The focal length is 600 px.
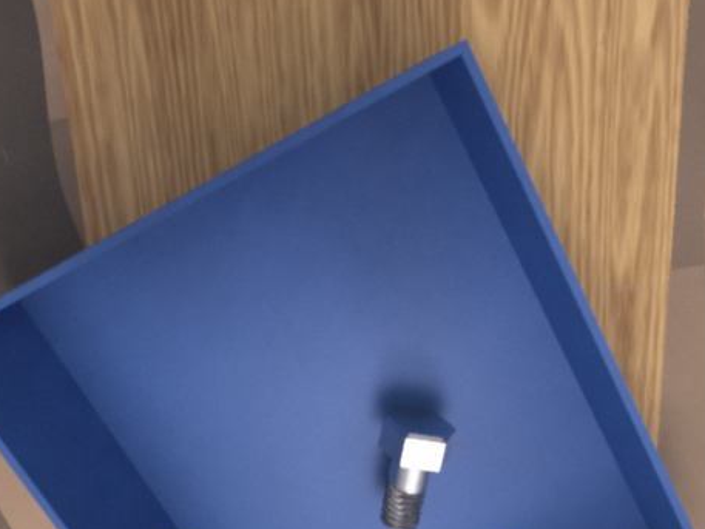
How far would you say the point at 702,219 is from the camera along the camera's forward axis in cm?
23.8

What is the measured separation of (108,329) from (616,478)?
0.716ft

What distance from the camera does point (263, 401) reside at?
0.240 metres

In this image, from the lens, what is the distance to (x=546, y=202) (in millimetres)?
231

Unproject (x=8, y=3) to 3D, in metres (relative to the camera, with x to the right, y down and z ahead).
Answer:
(-0.121, -0.092, 0.202)

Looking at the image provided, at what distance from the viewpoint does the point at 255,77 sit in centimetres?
21.3

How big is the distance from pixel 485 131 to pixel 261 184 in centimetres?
8.4

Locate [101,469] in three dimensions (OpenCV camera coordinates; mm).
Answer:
(-95, 77, 222)

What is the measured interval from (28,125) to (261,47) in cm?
9.1

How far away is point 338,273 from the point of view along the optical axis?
229 mm

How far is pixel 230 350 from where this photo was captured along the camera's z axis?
0.234 meters

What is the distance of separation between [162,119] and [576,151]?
154mm

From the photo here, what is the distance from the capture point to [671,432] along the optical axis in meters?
0.260

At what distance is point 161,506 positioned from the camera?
248mm
